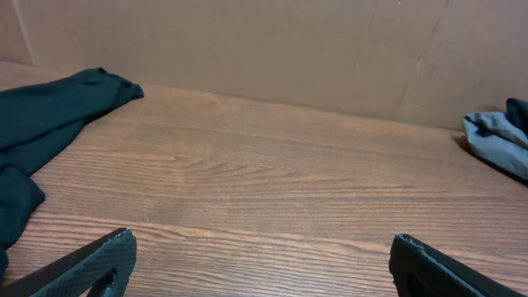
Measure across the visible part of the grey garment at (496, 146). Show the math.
Actual size ≈ 8.9 cm
Edges: (489, 161), (509, 122)
Size in pixels = √((509 − 489)² + (161 − 122)²) = 44 px
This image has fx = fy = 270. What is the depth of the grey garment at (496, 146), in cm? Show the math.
Depth = focal length × actual size ÷ size in pixels = 270 × 8.9 ÷ 44 = 54.6 cm
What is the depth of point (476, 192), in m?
0.447
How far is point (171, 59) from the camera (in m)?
0.561
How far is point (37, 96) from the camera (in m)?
0.408
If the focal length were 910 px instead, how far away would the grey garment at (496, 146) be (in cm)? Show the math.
Depth = focal length × actual size ÷ size in pixels = 910 × 8.9 ÷ 44 = 184.1 cm
